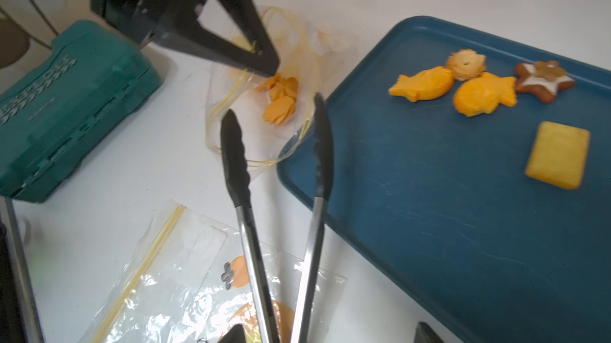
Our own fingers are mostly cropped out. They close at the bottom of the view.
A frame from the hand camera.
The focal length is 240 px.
Work out where to send the fingers, relative to themselves, to reach the green case seen at (x=57, y=107). Answer in mm. Answer in a sentence. -> The displacement from the fingertips to the green case seen at (x=57, y=107) in the end-effector frame is 357 millimetres to the left, 56 millimetres up and 266 millimetres forward.
